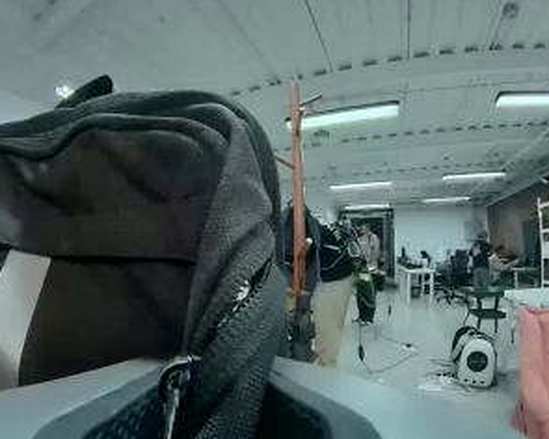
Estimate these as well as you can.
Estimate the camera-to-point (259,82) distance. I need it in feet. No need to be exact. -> 10 ft.
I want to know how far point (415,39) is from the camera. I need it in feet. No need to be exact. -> 7 ft.
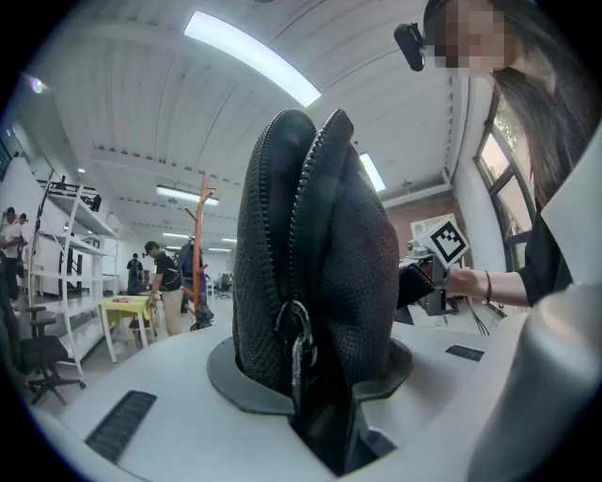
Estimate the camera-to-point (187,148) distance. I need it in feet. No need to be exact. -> 5 ft.
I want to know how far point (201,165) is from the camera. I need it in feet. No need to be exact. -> 7 ft.
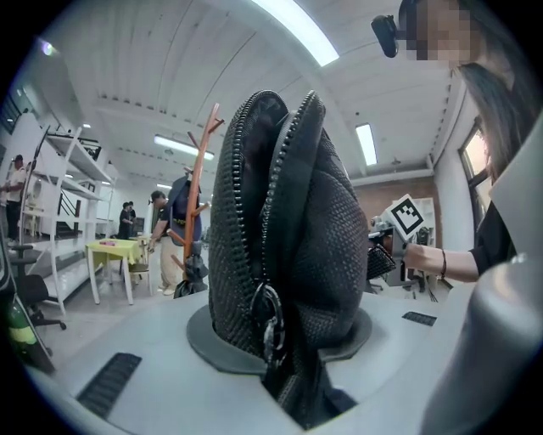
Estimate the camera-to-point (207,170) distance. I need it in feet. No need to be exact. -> 13 ft.
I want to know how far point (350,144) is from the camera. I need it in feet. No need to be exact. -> 7 ft.
